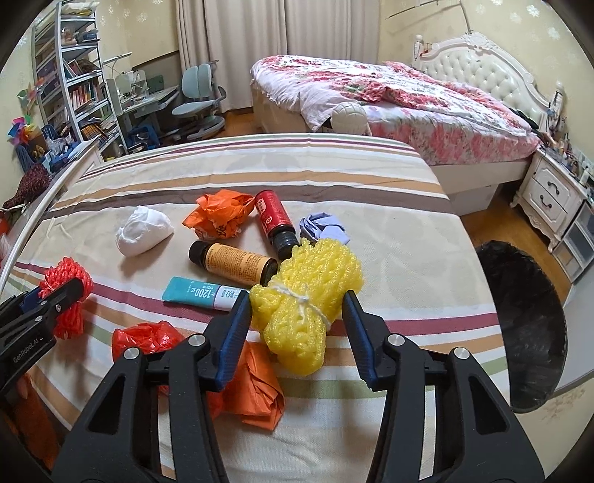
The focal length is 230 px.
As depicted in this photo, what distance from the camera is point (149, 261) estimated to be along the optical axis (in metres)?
0.185

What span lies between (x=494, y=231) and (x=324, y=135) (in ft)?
4.556

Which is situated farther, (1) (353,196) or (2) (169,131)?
(2) (169,131)

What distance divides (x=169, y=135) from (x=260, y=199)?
2612 mm

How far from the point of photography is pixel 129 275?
0.569ft

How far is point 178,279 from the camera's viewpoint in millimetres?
165

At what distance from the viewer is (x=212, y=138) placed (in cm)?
201.3

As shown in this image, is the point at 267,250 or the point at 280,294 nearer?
the point at 280,294

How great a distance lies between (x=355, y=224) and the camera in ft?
0.680

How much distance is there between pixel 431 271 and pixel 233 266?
159mm

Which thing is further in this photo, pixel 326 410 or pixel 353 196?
pixel 353 196

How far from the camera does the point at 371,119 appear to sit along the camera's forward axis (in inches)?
21.46

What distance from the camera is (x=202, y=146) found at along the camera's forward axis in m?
0.357

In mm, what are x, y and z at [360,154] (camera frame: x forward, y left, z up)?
(306, -90, 123)

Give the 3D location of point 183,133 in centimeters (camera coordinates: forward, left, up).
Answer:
(205.1, 122.8, 114.8)

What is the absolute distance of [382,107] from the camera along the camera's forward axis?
1.849 feet

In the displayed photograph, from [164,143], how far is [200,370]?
2590mm

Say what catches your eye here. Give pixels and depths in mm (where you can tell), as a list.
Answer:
- red bottle (273, 216): 187 mm
- orange wrapper (219, 214): 172 mm
- white nightstand (550, 197)
- teal tube (201, 294): 152 mm
- red plastic bag (145, 336): 103 mm
- desk chair (199, 97): 1915 mm
